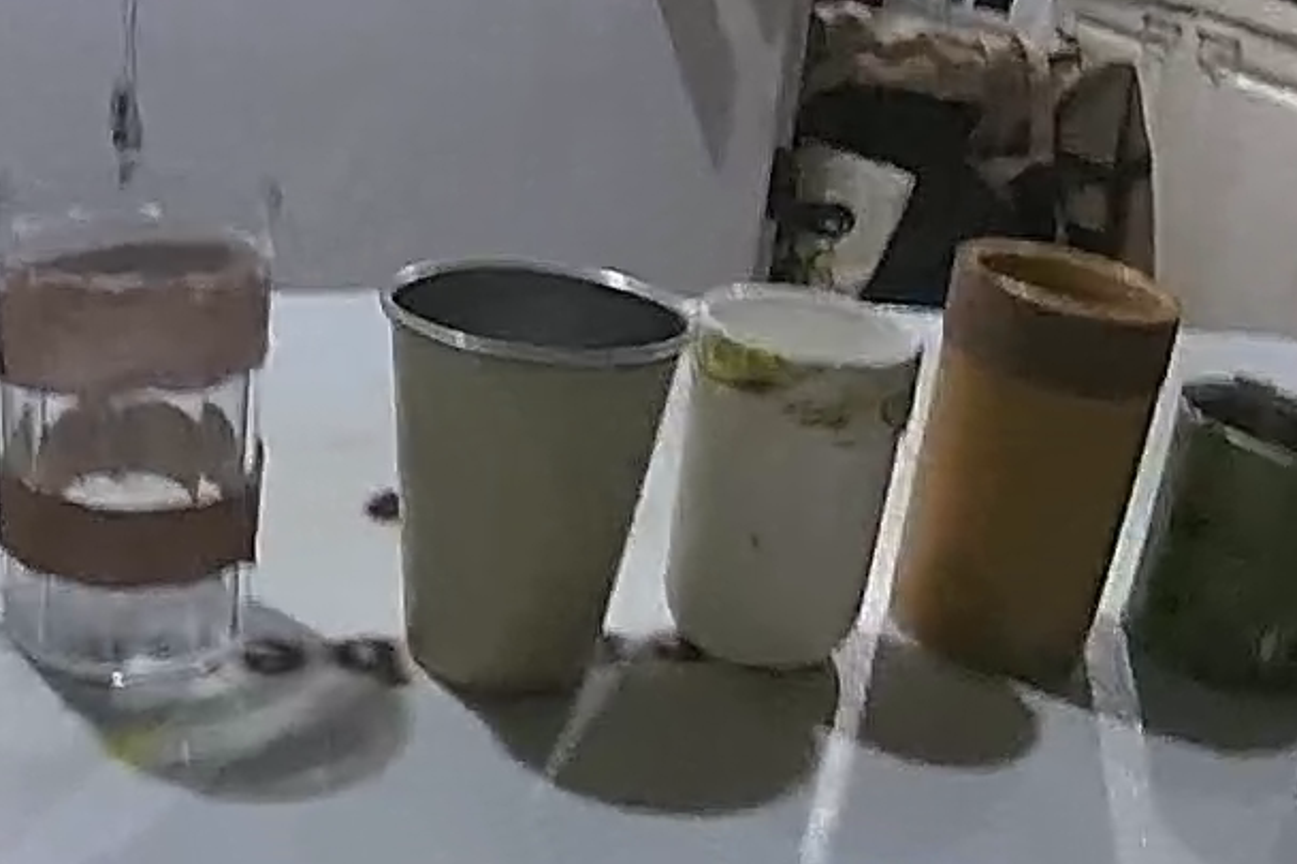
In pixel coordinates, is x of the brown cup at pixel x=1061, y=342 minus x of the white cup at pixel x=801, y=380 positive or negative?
positive
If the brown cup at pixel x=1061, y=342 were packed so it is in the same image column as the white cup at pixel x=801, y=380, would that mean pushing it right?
no
